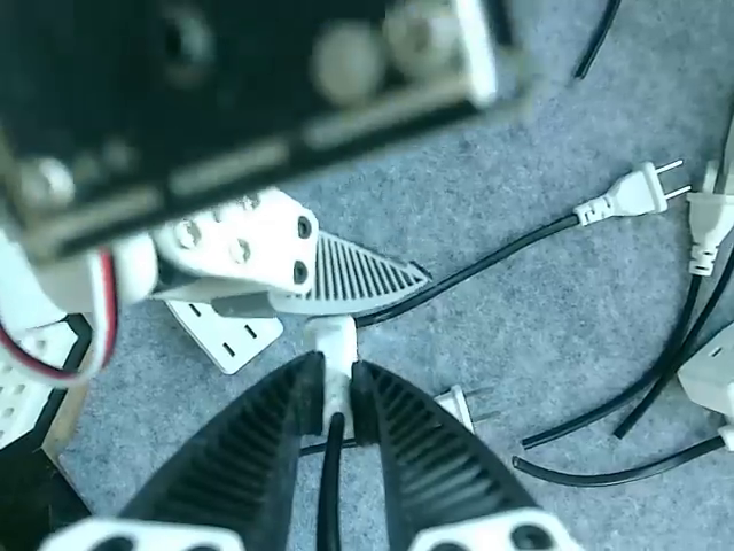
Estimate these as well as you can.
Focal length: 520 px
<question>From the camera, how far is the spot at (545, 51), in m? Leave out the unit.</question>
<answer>0.238</answer>
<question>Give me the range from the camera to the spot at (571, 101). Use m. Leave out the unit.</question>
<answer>0.240</answer>
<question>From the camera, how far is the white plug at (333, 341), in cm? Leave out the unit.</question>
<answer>14.1</answer>
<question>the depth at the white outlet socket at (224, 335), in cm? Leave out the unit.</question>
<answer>21.7</answer>
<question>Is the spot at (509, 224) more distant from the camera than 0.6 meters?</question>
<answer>no</answer>
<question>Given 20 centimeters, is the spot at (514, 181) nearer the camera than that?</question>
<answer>no</answer>
